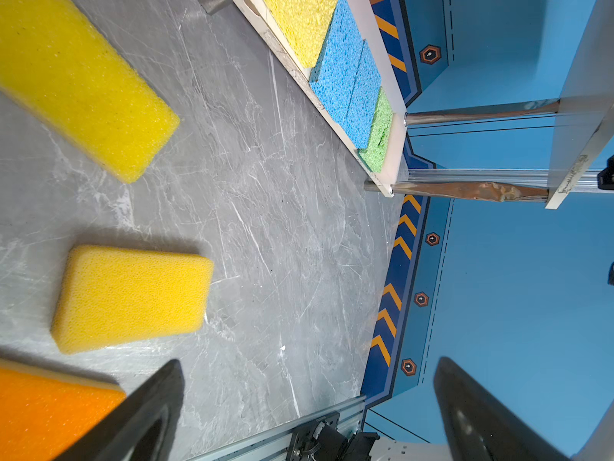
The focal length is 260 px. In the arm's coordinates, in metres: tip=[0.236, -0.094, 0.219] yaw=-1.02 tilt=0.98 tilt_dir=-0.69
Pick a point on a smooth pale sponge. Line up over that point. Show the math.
Smooth pale sponge: at (133, 295)
Where the gripper would land: (108, 269)
Error right in the picture: about 0.015 m
Error up in the picture: about -0.026 m
Picture right, in the arm's axes = (cos(yaw), sin(yaw)) = (cos(-1.02), sin(-1.02)) = (0.523, -0.852)
Picture up, in the arm's axes = (-sin(yaw), cos(yaw)) = (0.852, 0.523)
Move = error right * picture right + error up * picture up = 0.015 * (0.523, -0.852) + (-0.026) * (0.852, 0.523) = (-0.014, -0.026) m
New position = tip + move = (0.236, -0.094) + (-0.014, -0.026) = (0.222, -0.120) m
Distance to move = sqrt((-0.014)^2 + (-0.026)^2) = 0.030 m
Lined up before moving (within 0.02 m)? 0.030 >= 0.02, so no
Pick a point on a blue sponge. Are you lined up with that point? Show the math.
Blue sponge: at (358, 119)
Where the gripper would land: (108, 269)
Error right in the picture: about 0.306 m
Error up in the picture: about 0.141 m
Picture right, in the arm's axes = (cos(yaw), sin(yaw)) = (cos(-1.02), sin(-1.02)) = (0.523, -0.852)
Picture up, in the arm's axes = (-sin(yaw), cos(yaw)) = (0.852, 0.523)
Move = error right * picture right + error up * picture up = 0.306 * (0.523, -0.852) + 0.141 * (0.852, 0.523) = (0.280, -0.187) m
New position = tip + move = (0.236, -0.094) + (0.280, -0.187) = (0.516, -0.281) m
Distance to move = sqrt(0.280^2 + (-0.187)^2) = 0.337 m
Lined up (within 0.02 m)? 0.337 >= 0.02, so no
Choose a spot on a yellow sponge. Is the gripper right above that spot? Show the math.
Yellow sponge: at (31, 45)
Where the gripper would land: (108, 269)
Error right in the picture: about -0.021 m
Error up in the picture: about 0.140 m
Picture right, in the arm's axes = (cos(yaw), sin(yaw)) = (cos(-1.02), sin(-1.02)) = (0.523, -0.852)
Picture up, in the arm's axes = (-sin(yaw), cos(yaw)) = (0.852, 0.523)
Move = error right * picture right + error up * picture up = -0.021 * (0.523, -0.852) + 0.140 * (0.852, 0.523) = (0.108, 0.091) m
New position = tip + move = (0.236, -0.094) + (0.108, 0.091) = (0.344, -0.003) m
Distance to move = sqrt(0.108^2 + 0.091^2) = 0.141 m
Lined up (within 0.02 m)? 0.141 >= 0.02, so no
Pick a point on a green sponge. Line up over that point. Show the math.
Green sponge: at (374, 154)
Where the gripper would land: (108, 269)
Error right in the picture: about 0.364 m
Error up in the picture: about 0.097 m
Picture right, in the arm's axes = (cos(yaw), sin(yaw)) = (cos(-1.02), sin(-1.02)) = (0.523, -0.852)
Picture up, in the arm's axes = (-sin(yaw), cos(yaw)) = (0.852, 0.523)
Move = error right * picture right + error up * picture up = 0.364 * (0.523, -0.852) + 0.097 * (0.852, 0.523) = (0.273, -0.259) m
New position = tip + move = (0.236, -0.094) + (0.273, -0.259) = (0.509, -0.353) m
Distance to move = sqrt(0.273^2 + (-0.259)^2) = 0.376 m
Lined up before moving (within 0.02 m)? 0.376 >= 0.02, so no
